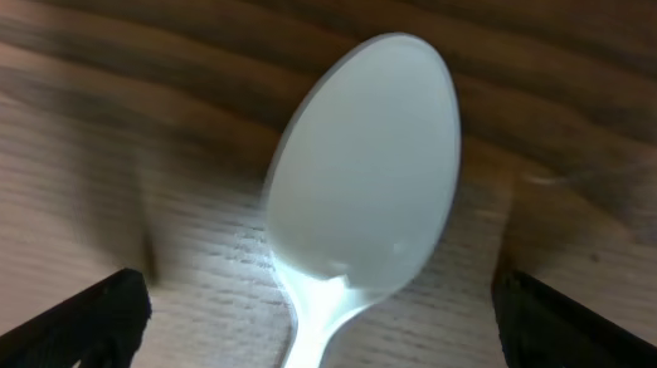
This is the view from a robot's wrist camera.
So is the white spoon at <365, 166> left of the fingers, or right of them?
right
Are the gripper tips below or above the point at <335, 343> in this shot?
above
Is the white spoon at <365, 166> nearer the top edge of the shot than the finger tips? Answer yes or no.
yes
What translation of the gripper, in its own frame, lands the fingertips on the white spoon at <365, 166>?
right: 1.1 cm, up: 3.0 cm, forward: 0.8 cm
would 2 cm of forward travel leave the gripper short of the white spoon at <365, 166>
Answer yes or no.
no
